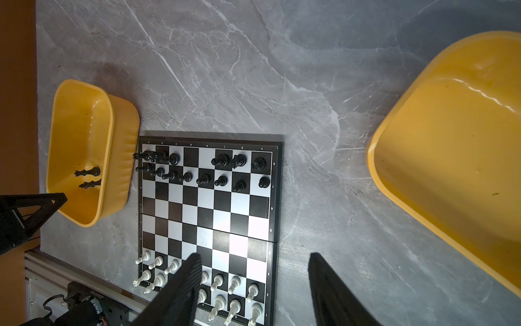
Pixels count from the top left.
Rotate the picture 90 degrees anticlockwise: which edge, bottom or top, is the glossy black plastic chessman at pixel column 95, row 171 now closer to?
bottom

If the glossy black plastic chessman were pushed a little toward the right edge of the frame, would it get farther from the centre?
no

